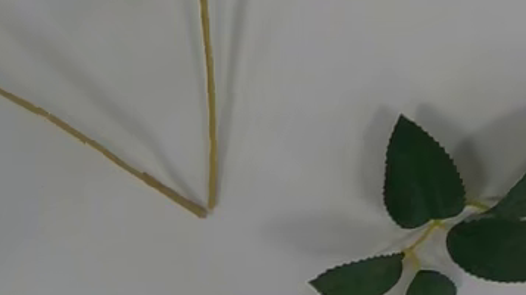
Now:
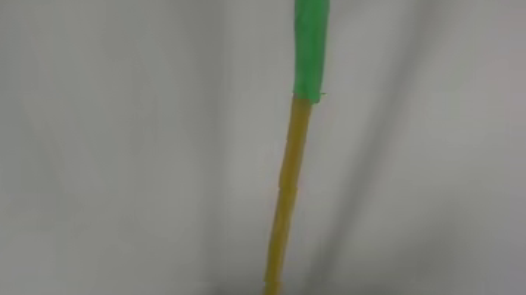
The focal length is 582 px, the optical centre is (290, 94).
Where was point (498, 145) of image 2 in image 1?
out of view
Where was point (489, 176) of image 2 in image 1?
out of view
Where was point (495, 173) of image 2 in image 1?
out of view
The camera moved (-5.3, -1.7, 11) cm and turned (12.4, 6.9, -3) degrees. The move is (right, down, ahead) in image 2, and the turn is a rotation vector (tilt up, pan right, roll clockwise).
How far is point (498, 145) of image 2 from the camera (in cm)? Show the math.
Same point in image 1: out of view, so can't triangulate
Estimated depth ≈ 9.8 cm
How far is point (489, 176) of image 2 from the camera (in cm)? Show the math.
Same point in image 1: out of view, so can't triangulate
Estimated depth ≈ 10.1 cm
